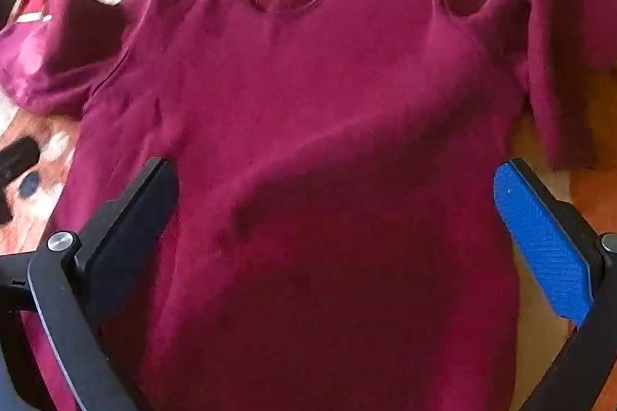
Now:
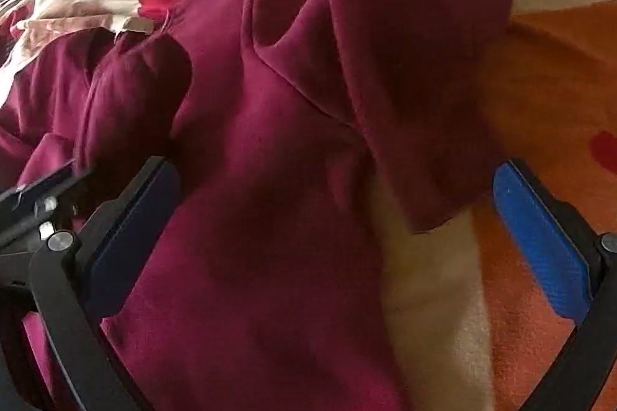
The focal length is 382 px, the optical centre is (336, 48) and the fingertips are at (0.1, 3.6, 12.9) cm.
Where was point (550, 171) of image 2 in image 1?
out of view
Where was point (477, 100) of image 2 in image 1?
[584, 106]
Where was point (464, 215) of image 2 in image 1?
[565, 178]
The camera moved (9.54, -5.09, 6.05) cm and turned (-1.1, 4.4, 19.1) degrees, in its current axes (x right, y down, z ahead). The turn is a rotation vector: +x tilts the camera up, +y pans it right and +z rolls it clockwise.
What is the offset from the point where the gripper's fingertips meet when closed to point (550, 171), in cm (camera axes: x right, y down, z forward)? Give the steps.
Match in image 1: out of view, so can't triangulate
Estimated depth: about 17.0 cm
Right of the camera: about 11.3 cm
Down from the camera: about 6.5 cm
From the fingertips = (right, down, depth) - fingertips = (11.3, 6.5, 17.0) - (0.1, 3.6, 12.9) = (11.2, 2.9, 4.1) cm
Between the fingers? no
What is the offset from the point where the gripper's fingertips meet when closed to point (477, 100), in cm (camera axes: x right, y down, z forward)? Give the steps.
Match in image 1: (584, 106)
Lens distortion: too large to triangulate
Estimated depth: about 20.0 cm
Right of the camera: about 7.8 cm
Down from the camera: about 2.9 cm
From the fingertips = (right, down, depth) - fingertips = (7.8, 2.9, 20.0) - (0.1, 3.6, 12.9) = (7.7, -0.7, 7.1) cm
Between the fingers? no
